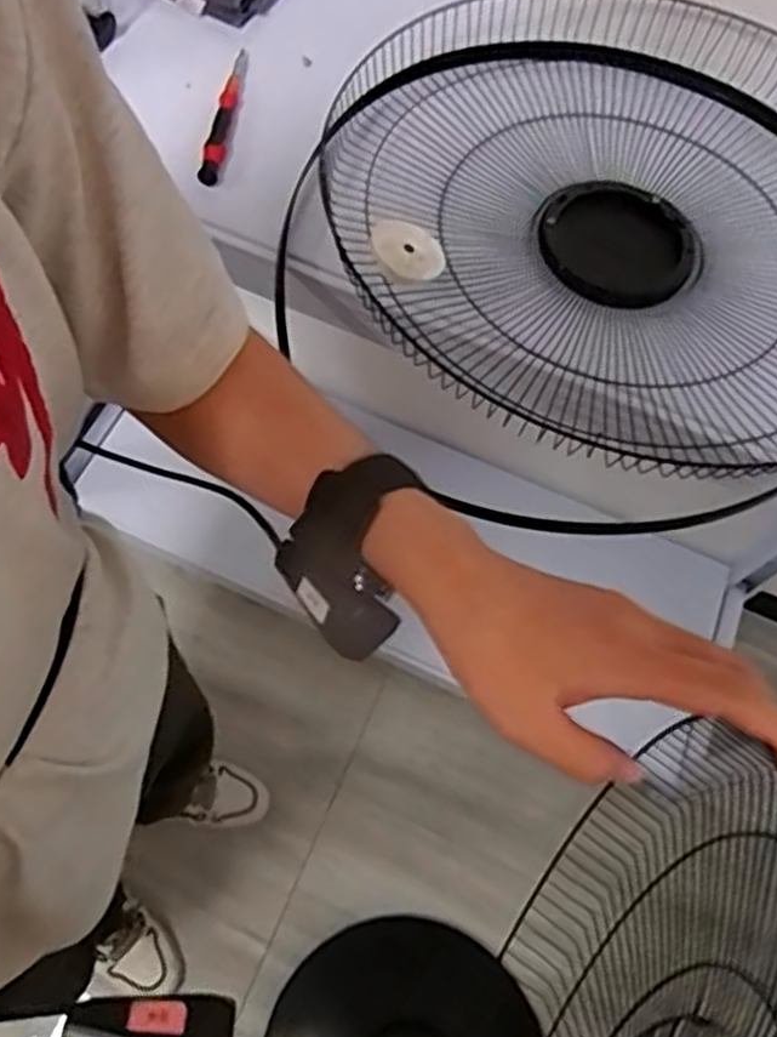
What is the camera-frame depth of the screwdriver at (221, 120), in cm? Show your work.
Opposite edges: (246, 53), (204, 186)
Physical span across the line of sight: about 11.9 cm
Span in pixels = sqrt((246 - 204)^2 + (186 - 53)^2) = 139 px
Focal length: about 840 px
Depth = focal length * physical span / span in pixels = 840 * 11.9 / 139 = 71.9 cm
